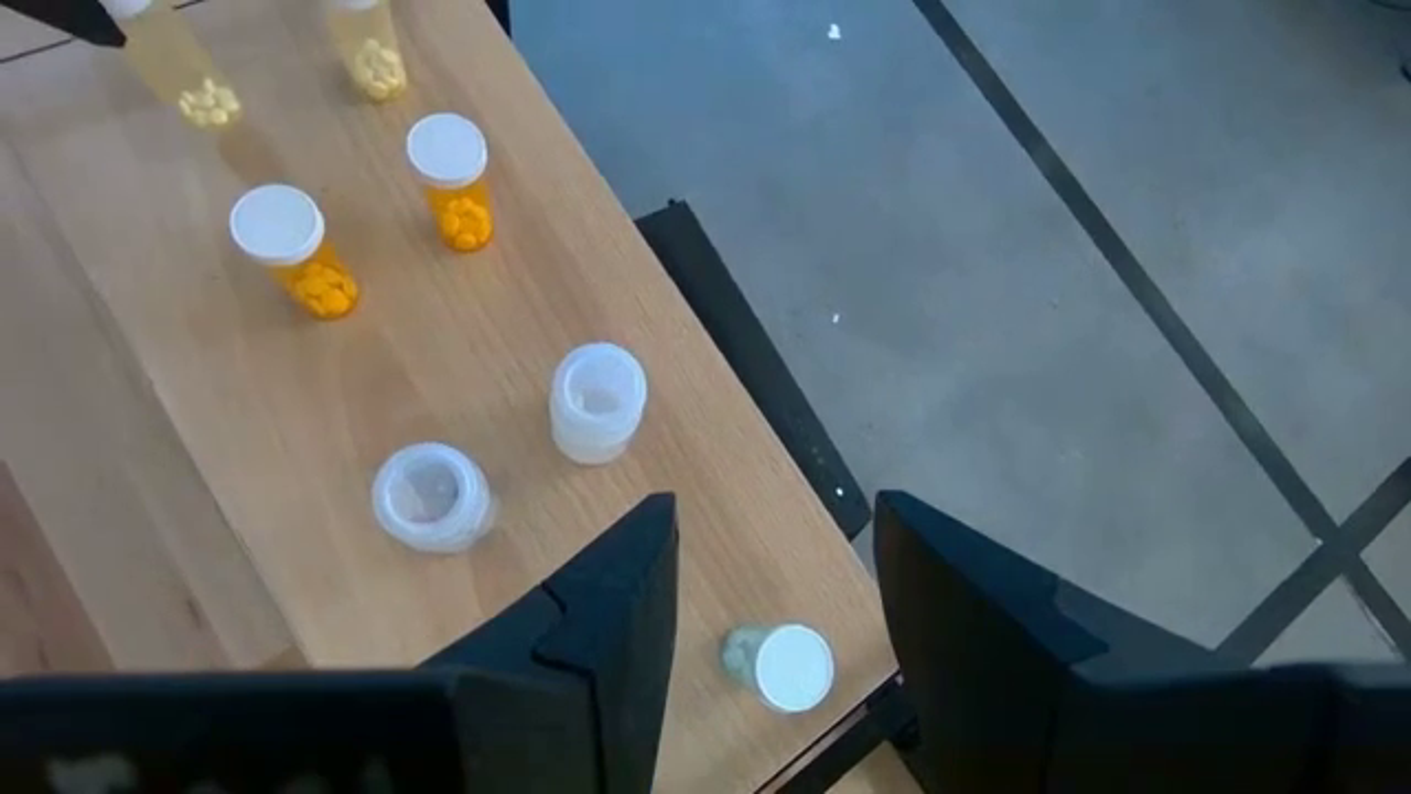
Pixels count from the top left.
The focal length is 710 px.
<question>Turn the image a quarter turn counterclockwise. Which of the yellow medicine bottle near 276,219 or the white cap near 433,503 would then be further left?</question>
<answer>The yellow medicine bottle.</answer>
<question>Viewed upside down, would the white cap near 433,503 look higher in the photo than the yellow medicine bottle near 276,219?</question>
<answer>Yes.</answer>
